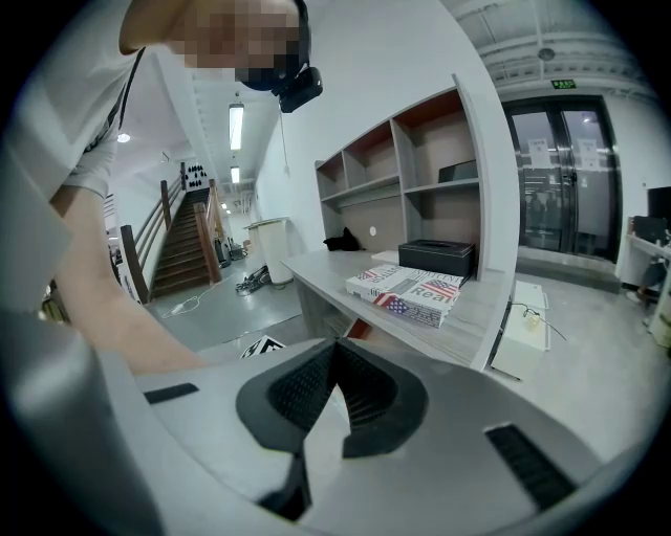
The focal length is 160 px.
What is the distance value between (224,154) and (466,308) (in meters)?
4.66

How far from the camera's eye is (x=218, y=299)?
1.64 metres

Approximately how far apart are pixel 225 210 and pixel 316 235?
4.46 meters

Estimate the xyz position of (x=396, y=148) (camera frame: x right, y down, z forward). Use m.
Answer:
(0.205, -0.400, 0.462)

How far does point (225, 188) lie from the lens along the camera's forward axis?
4.07 meters

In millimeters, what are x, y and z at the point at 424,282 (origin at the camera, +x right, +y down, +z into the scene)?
(206, 46, 350)

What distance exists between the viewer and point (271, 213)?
3.13 meters

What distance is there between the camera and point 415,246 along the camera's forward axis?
45.0 centimetres

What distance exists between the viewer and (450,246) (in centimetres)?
40.3

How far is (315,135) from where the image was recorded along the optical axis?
1.10 metres

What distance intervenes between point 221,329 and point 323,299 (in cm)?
88.0

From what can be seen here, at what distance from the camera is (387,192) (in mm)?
699

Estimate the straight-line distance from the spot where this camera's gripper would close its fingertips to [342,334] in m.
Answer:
0.89

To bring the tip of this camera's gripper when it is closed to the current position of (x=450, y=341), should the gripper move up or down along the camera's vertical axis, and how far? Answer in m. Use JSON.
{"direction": "down", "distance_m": 0.076}

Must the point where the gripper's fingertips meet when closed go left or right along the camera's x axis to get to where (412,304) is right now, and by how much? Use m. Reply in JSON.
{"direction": "right", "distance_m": 0.150}

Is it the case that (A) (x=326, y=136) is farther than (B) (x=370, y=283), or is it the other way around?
(A) (x=326, y=136)

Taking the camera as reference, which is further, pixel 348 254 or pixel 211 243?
pixel 211 243

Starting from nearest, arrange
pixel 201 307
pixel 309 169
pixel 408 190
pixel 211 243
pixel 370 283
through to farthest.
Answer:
pixel 370 283 < pixel 408 190 < pixel 309 169 < pixel 201 307 < pixel 211 243

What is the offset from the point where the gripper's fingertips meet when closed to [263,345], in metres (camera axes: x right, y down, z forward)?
(-0.133, 0.104, 0.157)

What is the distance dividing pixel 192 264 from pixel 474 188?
12.870 ft

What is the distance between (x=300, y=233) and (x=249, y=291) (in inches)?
37.92

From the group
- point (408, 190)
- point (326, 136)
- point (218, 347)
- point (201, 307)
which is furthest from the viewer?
point (201, 307)

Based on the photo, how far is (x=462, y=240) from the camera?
0.48 metres

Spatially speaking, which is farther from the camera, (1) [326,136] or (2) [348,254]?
(1) [326,136]

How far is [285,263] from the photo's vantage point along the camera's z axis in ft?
2.95

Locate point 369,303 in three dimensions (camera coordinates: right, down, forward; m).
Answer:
(0.076, 0.097, 0.371)

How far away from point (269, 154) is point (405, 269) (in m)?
3.00
